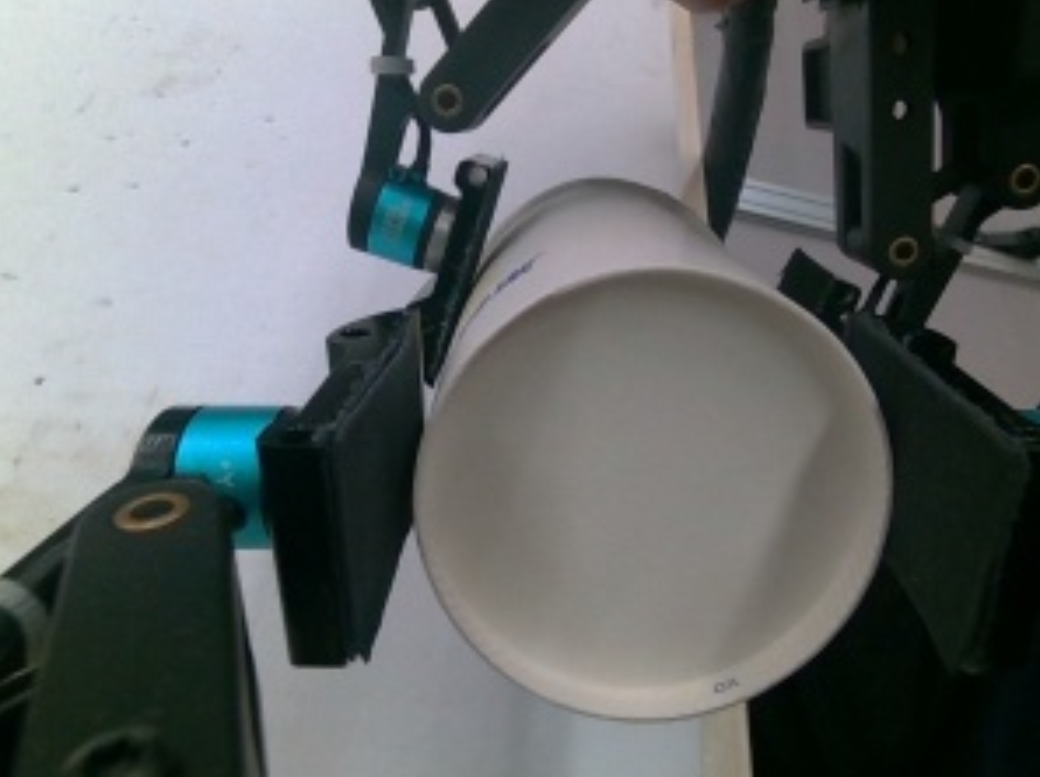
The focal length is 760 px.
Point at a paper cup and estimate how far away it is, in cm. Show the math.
Position in the image: (653, 474)
Edges: (481, 649), (783, 299)
Size in the image = sqrt((783 - 481)^2 + (649 - 299)^2) = 462 px
Real size: about 5.2 cm
Distance from the camera = focal length * real size / size in the image = 760 * 5.2 / 462 = 8.6 cm
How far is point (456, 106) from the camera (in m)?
0.126
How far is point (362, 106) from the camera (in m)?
0.319
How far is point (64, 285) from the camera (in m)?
0.246
